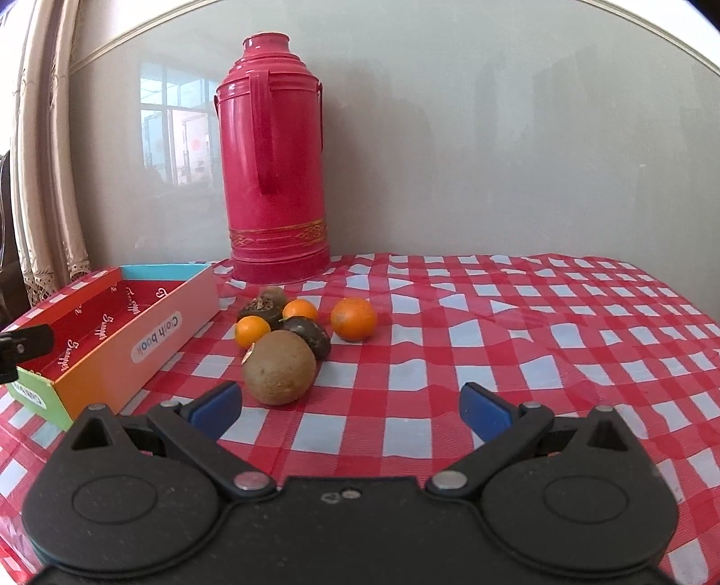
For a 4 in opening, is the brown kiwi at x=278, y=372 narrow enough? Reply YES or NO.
YES

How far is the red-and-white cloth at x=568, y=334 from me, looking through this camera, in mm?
277 mm or so.

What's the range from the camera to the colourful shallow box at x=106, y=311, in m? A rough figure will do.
It's about 0.35 m away.

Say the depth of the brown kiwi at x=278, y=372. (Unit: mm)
Approximately 212 mm.

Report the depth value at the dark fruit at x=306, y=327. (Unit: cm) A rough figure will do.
I'd say 26 cm.

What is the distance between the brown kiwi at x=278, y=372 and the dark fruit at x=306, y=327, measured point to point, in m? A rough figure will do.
That's roughly 0.06 m.

